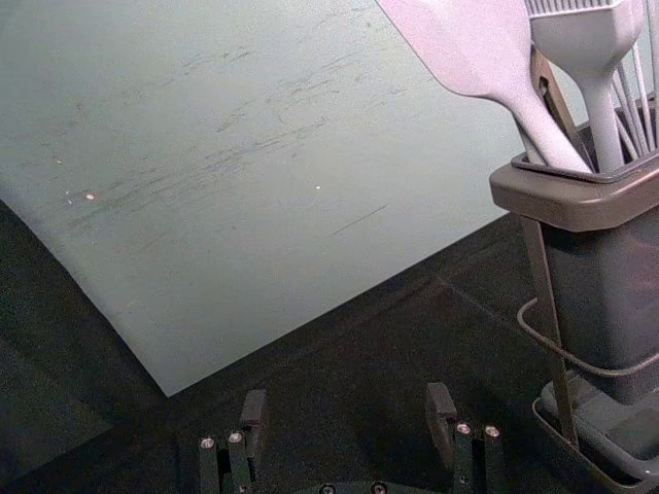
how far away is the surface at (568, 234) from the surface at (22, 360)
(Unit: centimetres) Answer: 64.8 cm
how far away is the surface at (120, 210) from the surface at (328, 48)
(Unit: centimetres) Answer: 40.7 cm
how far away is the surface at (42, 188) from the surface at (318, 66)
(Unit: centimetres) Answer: 44.4 cm
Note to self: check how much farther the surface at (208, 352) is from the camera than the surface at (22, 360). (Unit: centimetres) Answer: 18.5 cm
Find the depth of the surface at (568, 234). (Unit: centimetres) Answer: 15.2 cm
